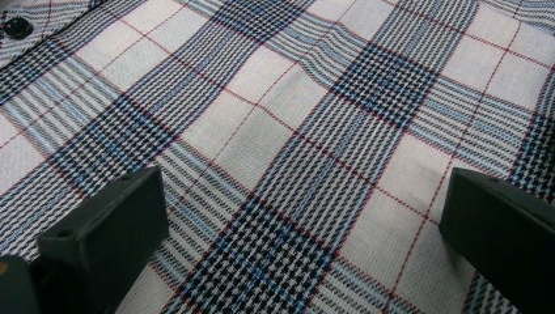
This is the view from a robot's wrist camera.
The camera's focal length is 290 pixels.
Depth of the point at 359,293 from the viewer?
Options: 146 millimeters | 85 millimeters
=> 85 millimeters
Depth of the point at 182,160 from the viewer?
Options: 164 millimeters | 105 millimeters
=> 105 millimeters
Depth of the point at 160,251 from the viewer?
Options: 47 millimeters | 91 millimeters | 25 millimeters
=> 91 millimeters
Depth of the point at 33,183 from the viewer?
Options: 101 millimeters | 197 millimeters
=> 101 millimeters
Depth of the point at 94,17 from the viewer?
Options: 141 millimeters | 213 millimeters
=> 141 millimeters
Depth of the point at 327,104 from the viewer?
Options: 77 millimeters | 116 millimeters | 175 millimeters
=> 116 millimeters
